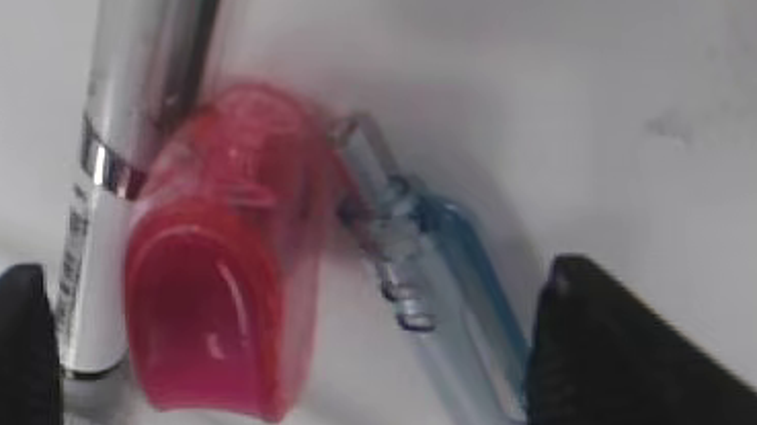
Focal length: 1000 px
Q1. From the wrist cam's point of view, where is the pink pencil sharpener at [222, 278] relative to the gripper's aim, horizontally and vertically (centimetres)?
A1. Left: 0.7 centimetres / up: 0.6 centimetres.

